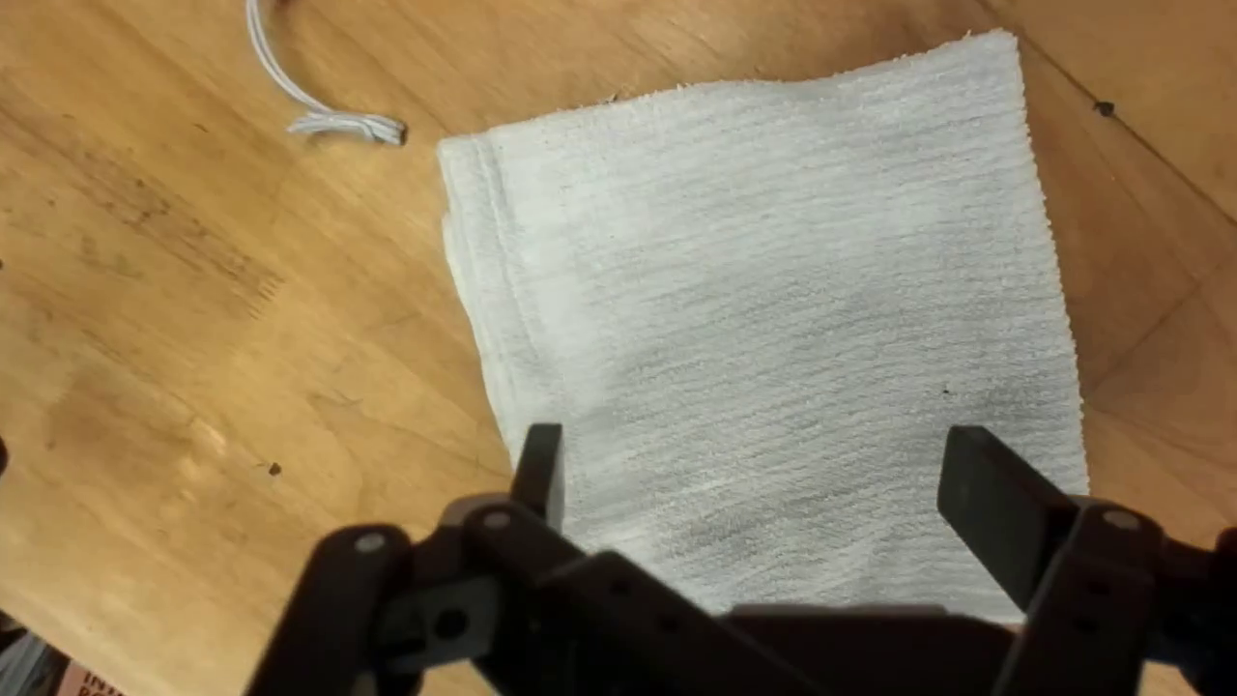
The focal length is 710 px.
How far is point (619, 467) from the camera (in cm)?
27.5
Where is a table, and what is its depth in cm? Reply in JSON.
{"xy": [241, 407], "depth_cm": 29.9}
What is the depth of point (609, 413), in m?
0.271
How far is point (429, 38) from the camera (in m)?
0.253
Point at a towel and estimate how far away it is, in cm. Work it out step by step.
Pixel: (773, 309)
Endpoints: (495, 415), (1068, 315)
Span in the image = sqrt((1068 - 495)^2 + (415 - 315)^2) = 582 px
Real span ≈ 20.8 cm
Distance from the camera = focal length * real span / span in the image = 710 * 20.8 / 582 = 25.4 cm
